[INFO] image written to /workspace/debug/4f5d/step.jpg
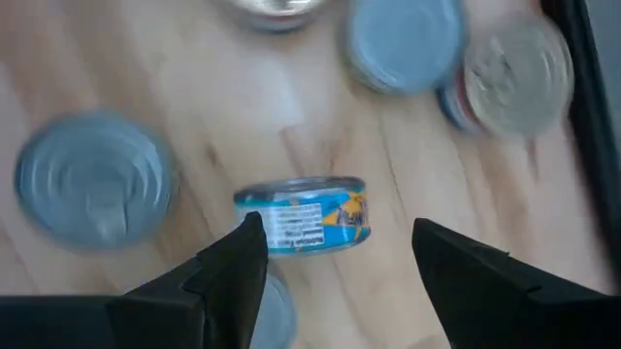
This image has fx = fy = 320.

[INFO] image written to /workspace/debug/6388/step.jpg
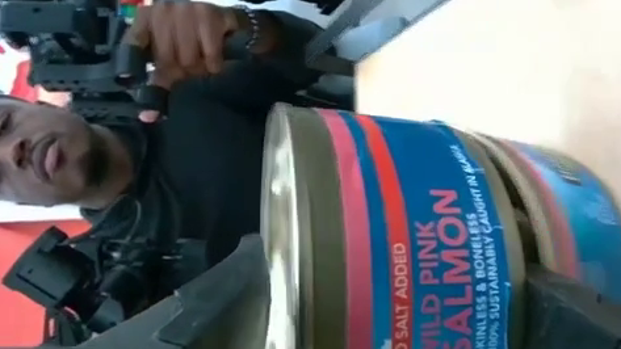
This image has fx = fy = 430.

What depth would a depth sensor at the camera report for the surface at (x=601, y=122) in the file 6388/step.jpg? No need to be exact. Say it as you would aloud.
Twelve centimetres.
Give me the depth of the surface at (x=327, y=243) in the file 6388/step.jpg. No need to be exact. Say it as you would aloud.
Eight centimetres.
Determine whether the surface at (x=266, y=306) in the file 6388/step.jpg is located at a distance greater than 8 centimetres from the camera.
Yep.
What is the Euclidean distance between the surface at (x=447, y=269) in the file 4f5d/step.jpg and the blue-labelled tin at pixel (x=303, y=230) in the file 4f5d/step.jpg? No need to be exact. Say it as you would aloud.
Eight centimetres.
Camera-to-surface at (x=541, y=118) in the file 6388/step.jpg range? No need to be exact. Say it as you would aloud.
Fourteen centimetres.
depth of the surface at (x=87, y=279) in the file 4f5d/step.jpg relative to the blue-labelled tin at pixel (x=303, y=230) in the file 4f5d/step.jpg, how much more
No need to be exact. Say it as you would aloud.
Seven centimetres.
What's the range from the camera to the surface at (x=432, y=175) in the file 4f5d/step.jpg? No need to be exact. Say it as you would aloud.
Twenty-six centimetres.
